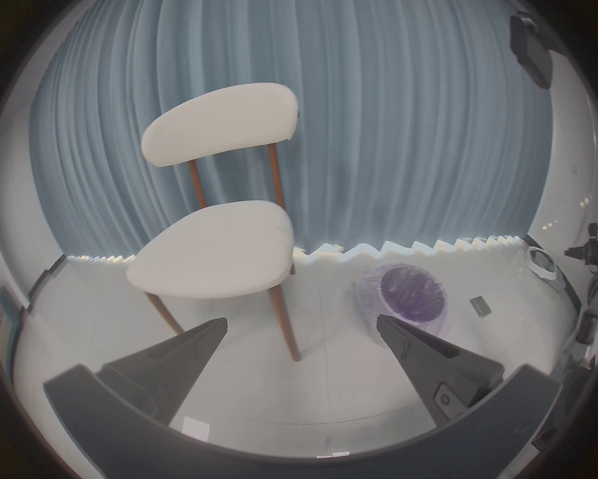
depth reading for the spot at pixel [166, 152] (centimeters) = 36.6
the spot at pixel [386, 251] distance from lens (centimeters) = 92.6
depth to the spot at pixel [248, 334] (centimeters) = 56.7
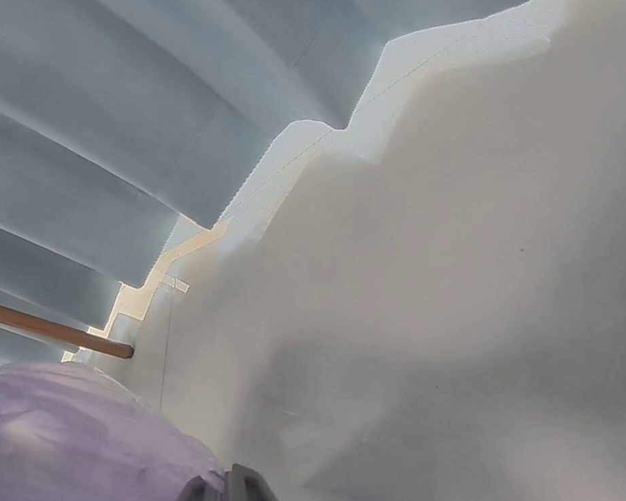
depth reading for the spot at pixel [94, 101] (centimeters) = 32.6
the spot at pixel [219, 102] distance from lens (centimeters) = 40.9
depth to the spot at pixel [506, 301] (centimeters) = 22.7
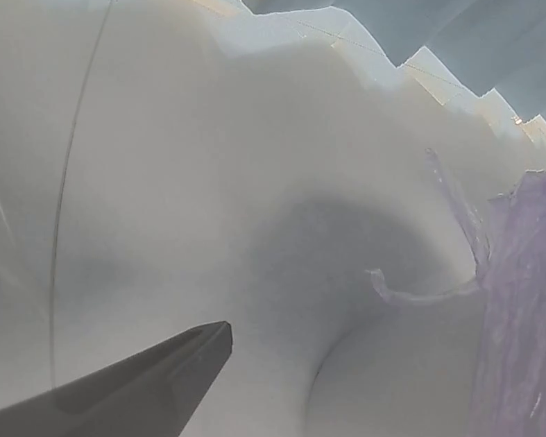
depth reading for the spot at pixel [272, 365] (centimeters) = 28.5
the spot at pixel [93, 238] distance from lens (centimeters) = 26.6
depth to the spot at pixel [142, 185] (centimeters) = 29.6
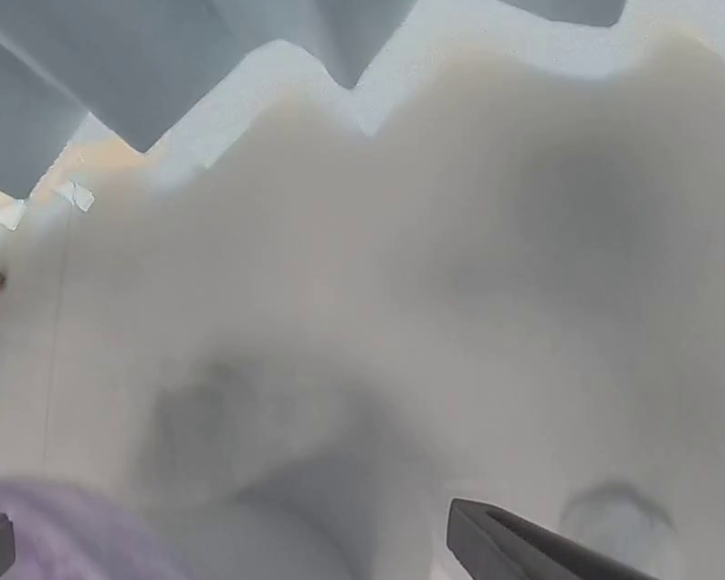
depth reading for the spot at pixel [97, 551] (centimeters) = 13.3
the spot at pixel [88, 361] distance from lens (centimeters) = 43.8
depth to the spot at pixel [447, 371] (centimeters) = 35.1
